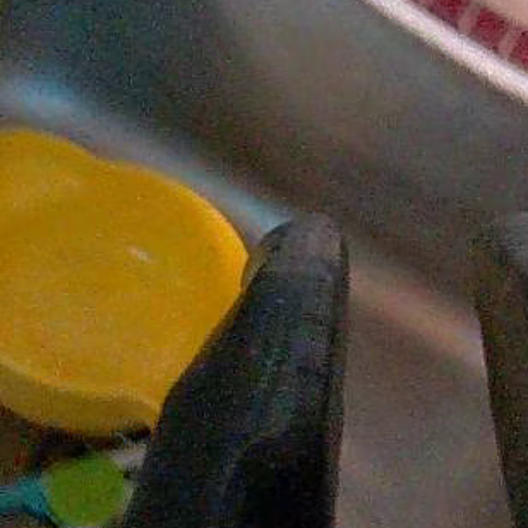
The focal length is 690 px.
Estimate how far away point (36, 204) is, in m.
0.253
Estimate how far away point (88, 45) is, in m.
0.305
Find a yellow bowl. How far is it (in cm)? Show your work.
Pixel: (93, 271)
Endpoints: (32, 419), (124, 164)
Apparent span = sqrt((124 - 32)^2 + (419 - 164)^2) = 271 px
True span ≈ 10.2 cm
Depth = focal length * true span / apparent span = 690 * 10.2 / 271 = 26.0 cm
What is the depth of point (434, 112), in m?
0.272
